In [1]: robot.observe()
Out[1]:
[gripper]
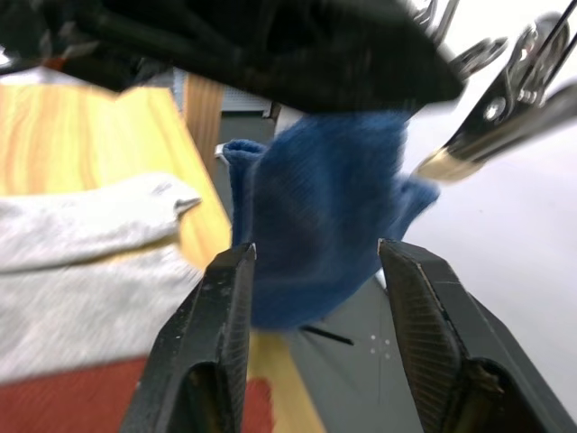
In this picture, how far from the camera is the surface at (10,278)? 23.5 cm
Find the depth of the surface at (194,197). 33.5 cm
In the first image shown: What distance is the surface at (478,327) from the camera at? 6.2 cm
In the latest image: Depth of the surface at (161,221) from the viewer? 29.7 cm
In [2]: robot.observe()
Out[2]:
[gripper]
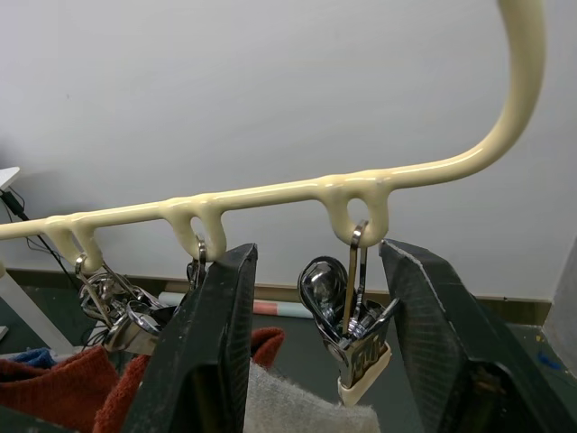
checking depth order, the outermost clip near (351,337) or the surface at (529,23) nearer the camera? the surface at (529,23)
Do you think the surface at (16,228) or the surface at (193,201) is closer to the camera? the surface at (193,201)
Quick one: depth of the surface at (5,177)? 84.1 cm
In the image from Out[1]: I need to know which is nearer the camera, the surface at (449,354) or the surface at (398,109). the surface at (449,354)
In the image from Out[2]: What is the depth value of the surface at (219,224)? 10.0 cm
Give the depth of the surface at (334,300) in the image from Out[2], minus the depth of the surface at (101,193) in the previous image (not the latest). -21.4 cm
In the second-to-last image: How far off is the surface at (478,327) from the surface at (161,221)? 27.5 cm
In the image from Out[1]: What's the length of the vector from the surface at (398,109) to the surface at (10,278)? 27.1 cm
